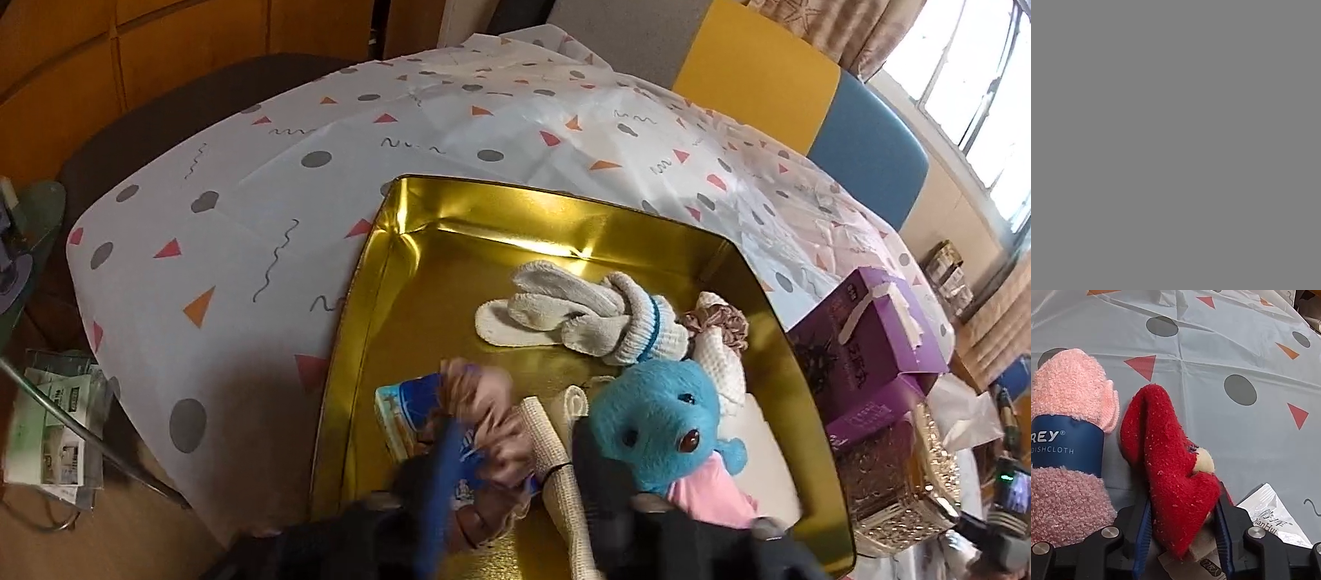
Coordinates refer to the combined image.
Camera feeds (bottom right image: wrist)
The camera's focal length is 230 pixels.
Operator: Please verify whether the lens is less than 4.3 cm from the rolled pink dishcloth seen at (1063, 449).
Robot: no
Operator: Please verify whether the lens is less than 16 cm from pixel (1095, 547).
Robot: yes
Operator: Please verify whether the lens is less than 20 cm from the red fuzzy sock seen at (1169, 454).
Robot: yes
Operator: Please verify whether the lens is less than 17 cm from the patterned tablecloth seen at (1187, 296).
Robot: no
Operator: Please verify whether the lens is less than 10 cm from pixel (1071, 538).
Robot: yes
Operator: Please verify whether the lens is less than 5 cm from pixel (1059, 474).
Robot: no
